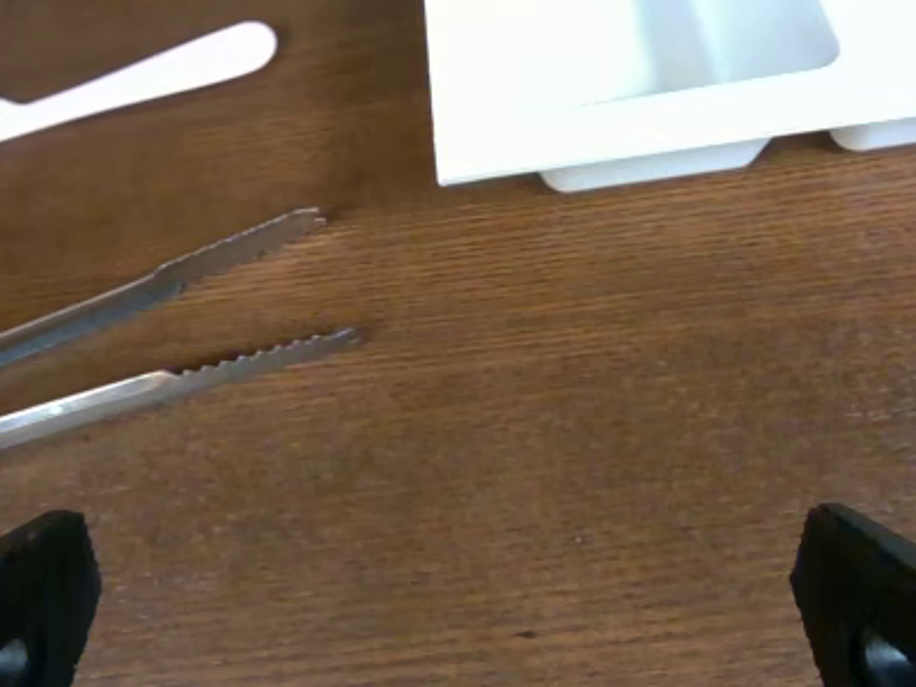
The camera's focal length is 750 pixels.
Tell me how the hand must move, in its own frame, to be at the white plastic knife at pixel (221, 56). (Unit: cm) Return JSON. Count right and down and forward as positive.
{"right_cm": -7.9, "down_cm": -3.0, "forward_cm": 19.3}
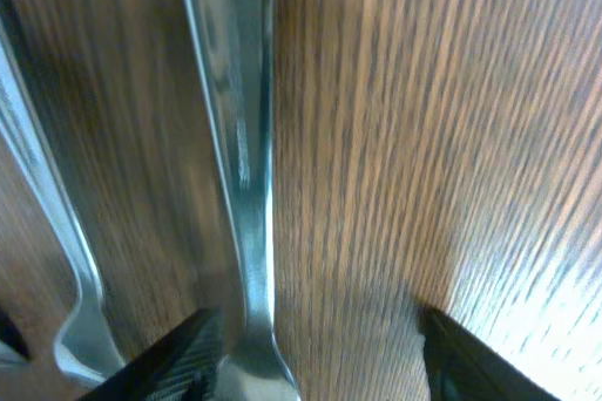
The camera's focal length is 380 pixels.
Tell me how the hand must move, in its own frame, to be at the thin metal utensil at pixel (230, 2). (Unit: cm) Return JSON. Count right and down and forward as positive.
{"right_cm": -1.4, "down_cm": -7.3, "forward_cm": -0.2}
